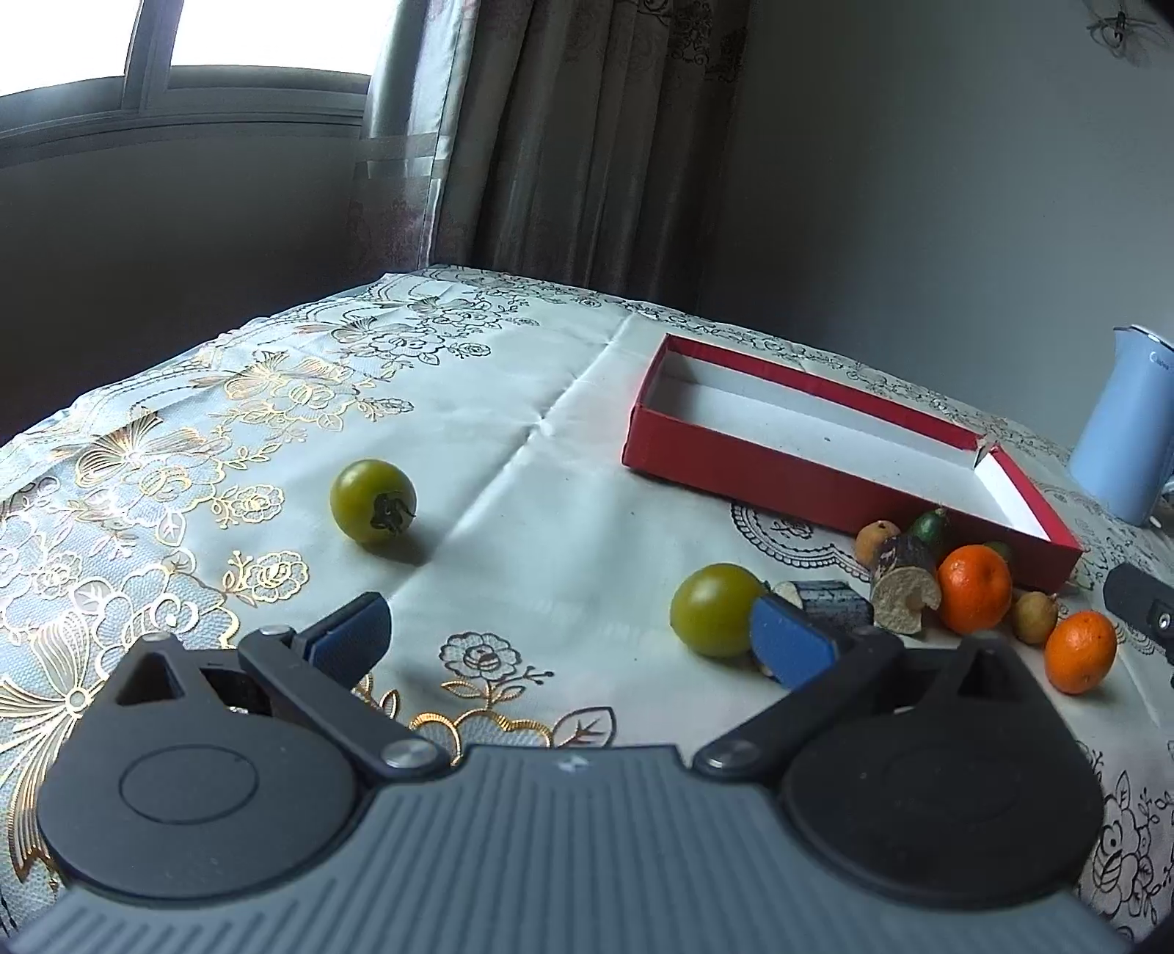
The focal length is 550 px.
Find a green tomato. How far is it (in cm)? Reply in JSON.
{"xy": [373, 494], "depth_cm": 19.1}
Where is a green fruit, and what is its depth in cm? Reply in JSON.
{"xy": [711, 604], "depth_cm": 17.1}
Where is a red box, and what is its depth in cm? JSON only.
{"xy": [719, 398], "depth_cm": 41.1}
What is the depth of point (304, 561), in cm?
18.4
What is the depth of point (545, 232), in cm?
85.0
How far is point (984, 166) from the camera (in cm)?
80.1
